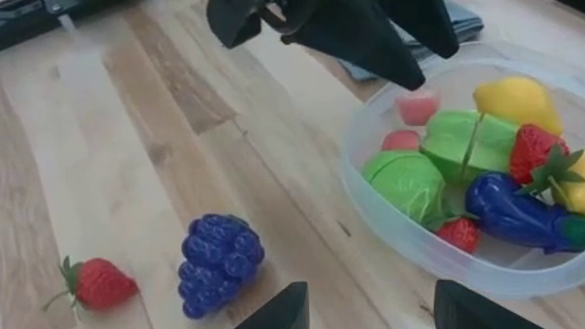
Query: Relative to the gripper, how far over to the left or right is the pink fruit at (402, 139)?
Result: 37mm to the right
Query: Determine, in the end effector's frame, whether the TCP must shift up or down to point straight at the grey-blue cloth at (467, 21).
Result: up
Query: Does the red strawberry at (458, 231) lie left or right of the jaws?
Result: right
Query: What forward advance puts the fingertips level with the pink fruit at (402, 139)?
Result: 196mm
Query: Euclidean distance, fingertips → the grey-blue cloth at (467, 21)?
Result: 364mm
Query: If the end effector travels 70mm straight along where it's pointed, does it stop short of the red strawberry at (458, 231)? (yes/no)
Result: yes
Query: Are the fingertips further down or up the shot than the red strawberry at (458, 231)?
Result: down
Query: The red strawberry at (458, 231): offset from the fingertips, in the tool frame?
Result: 60mm to the right; 33mm down; 128mm forward
